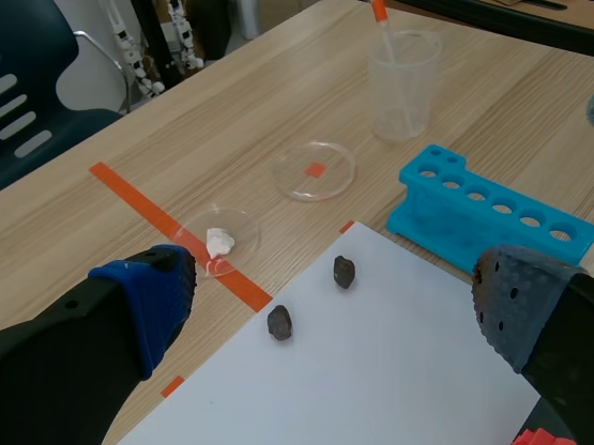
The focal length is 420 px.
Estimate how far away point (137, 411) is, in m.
0.329
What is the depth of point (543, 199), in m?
0.410
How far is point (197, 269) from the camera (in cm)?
40.7
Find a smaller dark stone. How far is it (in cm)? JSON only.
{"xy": [279, 325], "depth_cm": 34.1}
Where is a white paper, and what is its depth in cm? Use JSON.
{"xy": [386, 409], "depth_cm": 30.7}
